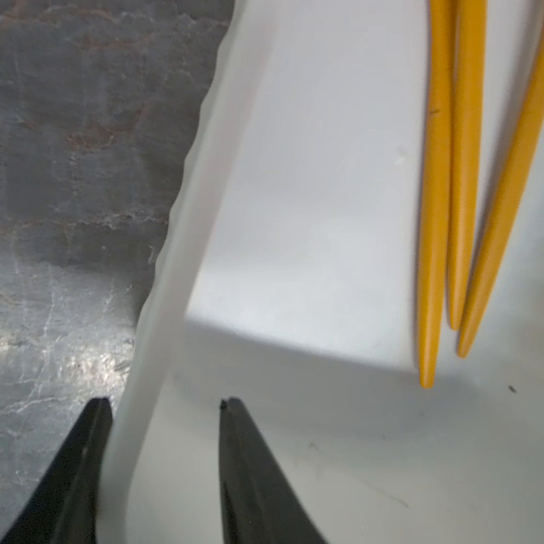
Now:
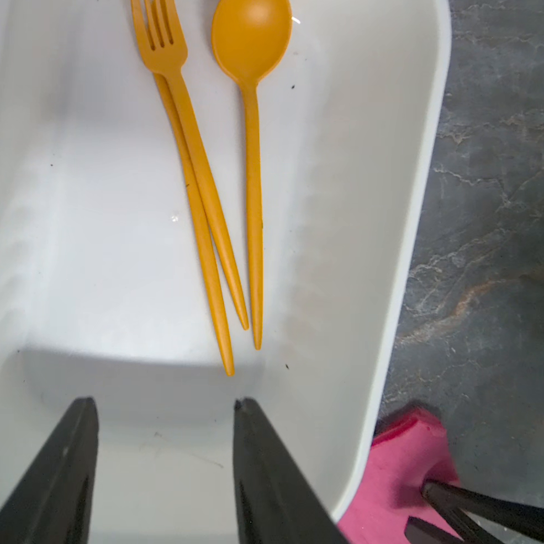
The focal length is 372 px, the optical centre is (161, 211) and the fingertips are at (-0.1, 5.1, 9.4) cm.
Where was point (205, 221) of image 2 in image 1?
[447, 171]
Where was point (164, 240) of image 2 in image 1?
[379, 190]
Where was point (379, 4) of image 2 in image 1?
out of view
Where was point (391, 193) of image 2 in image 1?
out of view
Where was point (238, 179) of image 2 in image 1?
[500, 113]
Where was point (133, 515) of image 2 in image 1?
out of view
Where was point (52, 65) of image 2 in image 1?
out of view
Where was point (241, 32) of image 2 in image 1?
out of view
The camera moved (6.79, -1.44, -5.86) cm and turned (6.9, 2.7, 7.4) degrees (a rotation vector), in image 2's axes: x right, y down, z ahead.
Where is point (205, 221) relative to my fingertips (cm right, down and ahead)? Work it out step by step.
Same point in image 1: (447, 171)
Lens distortion: small
Corrected for the turn = (447, 171) rotated by (-6.9, -2.7, -7.4) degrees = (413, 183)
Parallax in x = 413 - 205 = 208 px
Pixels from centre = 413 - 161 = 252 px
Depth = (focal length · move right - pixels from centre · move ahead) / parallax = (372 · 6.79 - 252 · (-5.86)) / 208 = (2525.88 - (-1476.72)) / 208 = 4002.6 / 208 = 19.2 cm
Right of the camera = (x - centre x) · depth / focal length = (205 - 161) · 19.2 / 372 = 2.3 cm
Down from the camera = (y - centre y) · depth / focal length = (221 - 211) · 19.2 / 372 = 0.5 cm
From the fingertips = (right, down, depth) - fingertips = (2.3, 0.5, 19.2) - (-0.1, 5.1, 9.4) = (2.4, -4.6, 9.8) cm
Between the fingers? no
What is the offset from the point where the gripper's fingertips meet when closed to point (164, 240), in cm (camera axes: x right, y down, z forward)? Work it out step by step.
Same point in image 1: (379, 190)
Lens distortion: small
Corrected for the turn = (379, 190) rotated by (-6.9, -2.7, -7.4) degrees = (354, 209)
Parallax in x = 354 - 164 = 190 px
Pixels from centre = 354 - 161 = 193 px
Depth = (focal length · move right - pixels from centre · move ahead) / parallax = (372 · 6.79 - 193 · (-5.86)) / 190 = (2525.88 - (-1130.98)) / 190 = 3656.86 / 190 = 19.2 cm
Right of the camera = (x - centre x) · depth / focal length = (164 - 161) · 19.2 / 372 = 0.2 cm
Down from the camera = (y - centre y) · depth / focal length = (240 - 211) · 19.2 / 372 = 1.5 cm
From the fingertips = (right, down, depth) - fingertips = (0.2, 1.5, 19.2) - (-0.1, 5.1, 9.4) = (0.3, -3.6, 9.8) cm
Between the fingers? no
